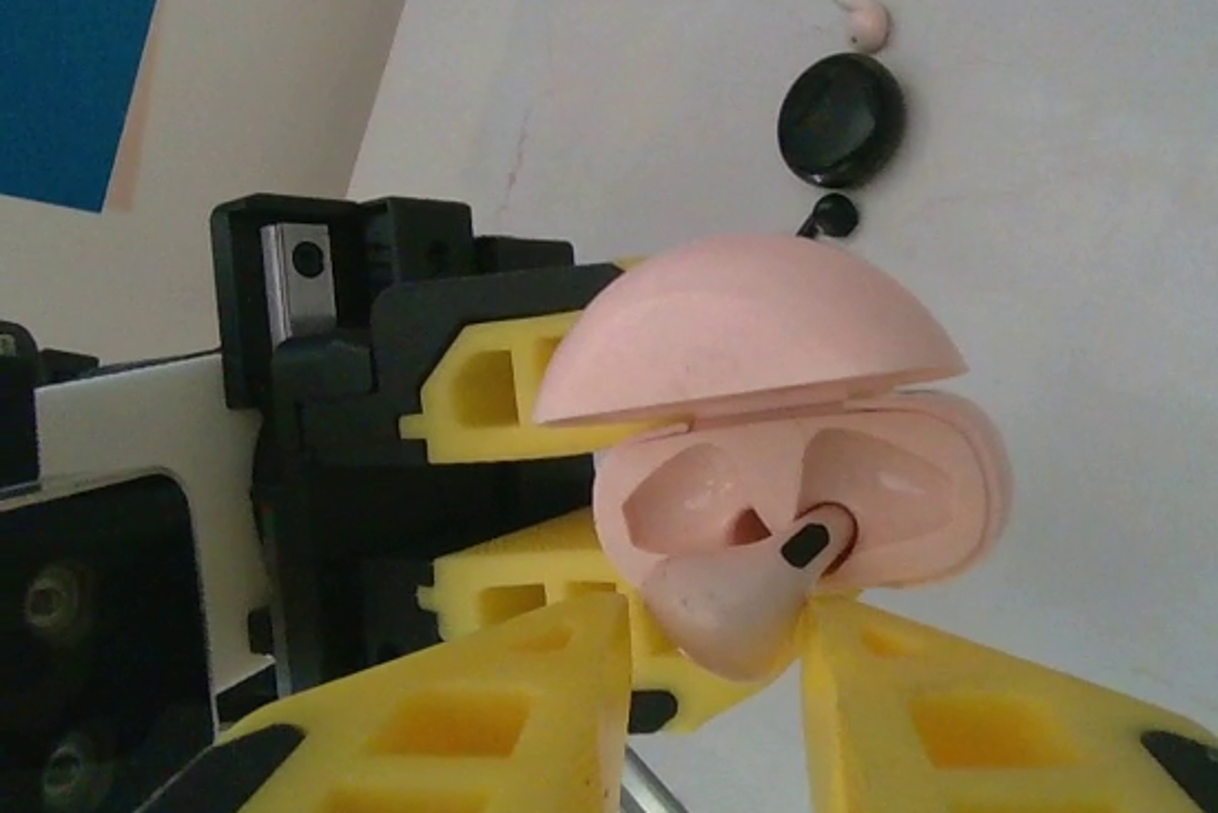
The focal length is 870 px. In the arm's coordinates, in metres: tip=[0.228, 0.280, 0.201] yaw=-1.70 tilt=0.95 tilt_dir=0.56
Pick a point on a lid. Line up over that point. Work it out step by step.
Lid: at (731, 324)
Spot straight below the gripper: (716, 634)
Gap right in the picture ≈ 0.011 m
Gap up in the picture ≈ 0.031 m
Picture right, in the arm's axes = (cos(yaw), sin(yaw)) = (cos(-1.70), sin(-1.70)) = (-0.129, -0.992)
Picture up, in the arm's axes = (-sin(yaw), cos(yaw)) = (0.992, -0.129)
Move = gap right × picture right + gap up × picture up = 0.011 × (-0.129, -0.992) + 0.031 × (0.992, -0.129) = (0.029, -0.015) m
Target = tip + move = (0.228, 0.280) + (0.029, -0.015) = (0.257, 0.265) m
Length of the move = √(0.029² + (-0.015)²) = 0.033 m
Lined up before moving (within 0.02 m)? 0.033 ≥ 0.02, so no
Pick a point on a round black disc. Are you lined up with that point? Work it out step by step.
Round black disc: at (844, 111)
Spot straight below the gripper: (716, 634)
Gap right in the picture ≈ -0.090 m (as if seen from straight overhead; perspective puts the point's pixel right of the landing spot)
Gap up in the picture ≈ 0.151 m
Picture right, in the arm's axes = (cos(yaw), sin(yaw)) = (cos(-1.70), sin(-1.70)) = (-0.129, -0.992)
Picture up, in the arm's axes = (-sin(yaw), cos(yaw)) = (0.992, -0.129)
Move = gap right × picture right + gap up × picture up = -0.090 × (-0.129, -0.992) + 0.151 × (0.992, -0.129) = (0.161, 0.070) m
Target = tip + move = (0.228, 0.280) + (0.161, 0.070) = (0.389, 0.350) m
Length of the move = √(0.161² + 0.070²) = 0.176 m
Lined up (within 0.02 m)? 0.176 ≥ 0.02, so no
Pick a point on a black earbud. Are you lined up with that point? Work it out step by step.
Black earbud: at (833, 218)
Spot straight below the gripper: (716, 634)
Gap right in the picture ≈ -0.103 m (as if seen from straight overhead; perspective puts the point's pixel right of the landing spot)
Gap up in the picture ≈ 0.118 m
Picture right, in the arm's axes = (cos(yaw), sin(yaw)) = (cos(-1.70), sin(-1.70)) = (-0.129, -0.992)
Picture up, in the arm's axes = (-sin(yaw), cos(yaw)) = (0.992, -0.129)
Move = gap right × picture right + gap up × picture up = -0.103 × (-0.129, -0.992) + 0.118 × (0.992, -0.129) = (0.130, 0.087) m
Target = tip + move = (0.228, 0.280) + (0.130, 0.087) = (0.358, 0.367) m
Length of the move = √(0.130² + 0.087²) = 0.156 m
Lined up (within 0.02 m)? 0.156 ≥ 0.02, so no
